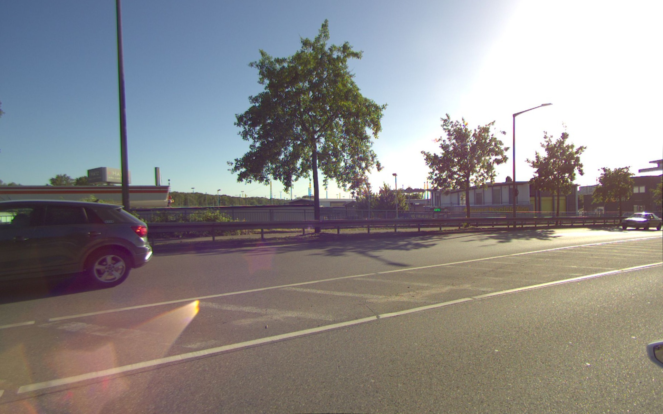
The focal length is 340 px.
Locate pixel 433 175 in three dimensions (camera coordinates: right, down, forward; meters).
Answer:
(7.27, -2.38, 24.86)

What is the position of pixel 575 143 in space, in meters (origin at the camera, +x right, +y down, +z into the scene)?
(20.54, -5.42, 28.95)

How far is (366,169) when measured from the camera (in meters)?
18.1

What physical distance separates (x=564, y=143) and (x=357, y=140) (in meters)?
25.5

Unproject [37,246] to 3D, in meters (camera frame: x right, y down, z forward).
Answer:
(-4.80, 0.58, 5.50)

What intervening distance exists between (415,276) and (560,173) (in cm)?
2817

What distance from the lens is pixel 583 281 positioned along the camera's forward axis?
7.33 m

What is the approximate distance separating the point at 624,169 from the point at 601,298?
4090 cm

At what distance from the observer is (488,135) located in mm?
21607

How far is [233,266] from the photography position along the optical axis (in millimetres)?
8087

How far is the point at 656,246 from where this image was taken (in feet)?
48.1

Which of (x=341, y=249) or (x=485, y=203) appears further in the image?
(x=485, y=203)

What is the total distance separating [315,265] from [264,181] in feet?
32.5

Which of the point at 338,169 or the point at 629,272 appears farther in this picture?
the point at 338,169

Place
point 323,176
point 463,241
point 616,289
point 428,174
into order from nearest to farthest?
1. point 616,289
2. point 463,241
3. point 323,176
4. point 428,174

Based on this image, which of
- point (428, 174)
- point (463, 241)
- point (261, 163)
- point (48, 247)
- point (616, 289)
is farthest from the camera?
point (428, 174)

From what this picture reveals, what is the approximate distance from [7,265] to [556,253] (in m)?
14.3

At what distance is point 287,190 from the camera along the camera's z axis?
18555 millimetres

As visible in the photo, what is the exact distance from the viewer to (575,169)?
27818 mm

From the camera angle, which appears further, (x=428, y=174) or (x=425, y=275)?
(x=428, y=174)

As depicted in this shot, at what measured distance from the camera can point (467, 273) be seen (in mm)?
7981

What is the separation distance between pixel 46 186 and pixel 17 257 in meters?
16.5

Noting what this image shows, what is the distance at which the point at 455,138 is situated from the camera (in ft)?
81.6
